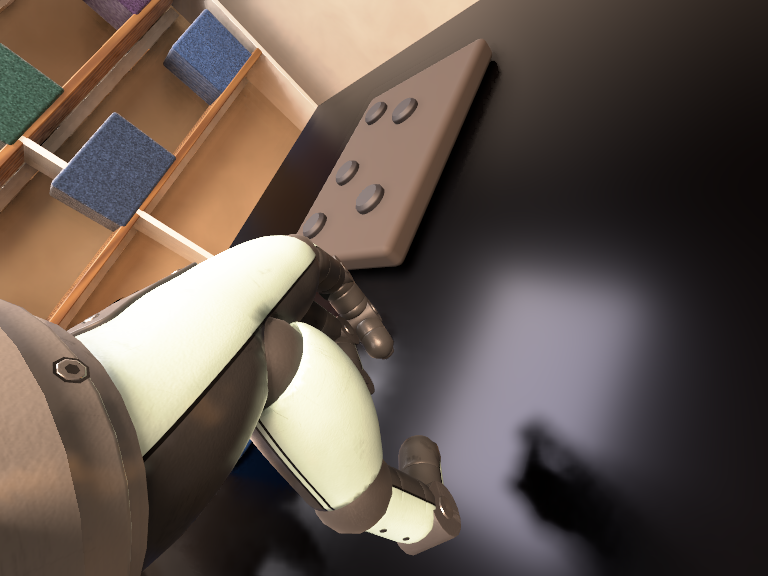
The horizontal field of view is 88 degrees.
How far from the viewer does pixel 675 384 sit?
0.176 meters

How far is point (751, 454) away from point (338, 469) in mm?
160

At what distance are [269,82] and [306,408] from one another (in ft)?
8.739

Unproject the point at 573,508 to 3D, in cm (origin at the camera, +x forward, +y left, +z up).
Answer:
(17.7, -8.5, -9.9)

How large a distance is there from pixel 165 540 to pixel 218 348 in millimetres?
30

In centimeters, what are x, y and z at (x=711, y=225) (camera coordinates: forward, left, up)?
(20.2, -16.7, 3.2)

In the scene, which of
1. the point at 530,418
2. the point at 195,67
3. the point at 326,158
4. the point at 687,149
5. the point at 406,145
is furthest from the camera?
the point at 195,67

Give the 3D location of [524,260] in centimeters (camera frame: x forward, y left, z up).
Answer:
(27.0, -9.6, 1.9)

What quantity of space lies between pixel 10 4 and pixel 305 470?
8.753 feet

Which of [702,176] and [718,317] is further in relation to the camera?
[702,176]

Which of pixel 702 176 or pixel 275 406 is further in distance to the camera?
pixel 702 176

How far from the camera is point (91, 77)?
1709mm

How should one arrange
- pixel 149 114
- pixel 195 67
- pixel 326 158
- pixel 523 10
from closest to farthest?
1. pixel 523 10
2. pixel 326 158
3. pixel 195 67
4. pixel 149 114

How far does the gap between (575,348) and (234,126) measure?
2625 mm

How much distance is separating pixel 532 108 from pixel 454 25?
0.346 m

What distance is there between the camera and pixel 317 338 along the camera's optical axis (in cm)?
9.4

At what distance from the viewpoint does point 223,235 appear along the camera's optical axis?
92.83 inches

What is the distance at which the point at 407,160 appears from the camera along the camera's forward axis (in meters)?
0.404

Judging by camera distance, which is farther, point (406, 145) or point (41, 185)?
point (41, 185)

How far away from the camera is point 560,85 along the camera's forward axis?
0.348 meters

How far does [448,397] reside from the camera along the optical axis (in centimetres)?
25.2

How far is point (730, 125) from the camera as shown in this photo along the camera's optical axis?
0.224 metres

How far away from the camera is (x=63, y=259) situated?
73.27 inches
